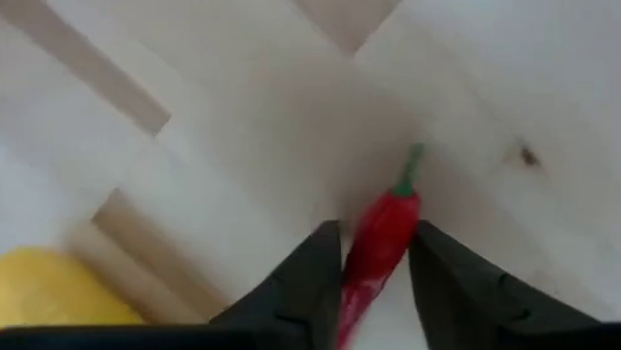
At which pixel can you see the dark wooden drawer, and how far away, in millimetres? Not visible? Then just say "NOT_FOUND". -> NOT_FOUND
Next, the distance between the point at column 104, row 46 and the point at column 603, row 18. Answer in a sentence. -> They're about 124 millimeters apart.
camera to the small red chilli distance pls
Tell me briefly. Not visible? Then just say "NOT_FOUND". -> Looks like 97 millimeters.
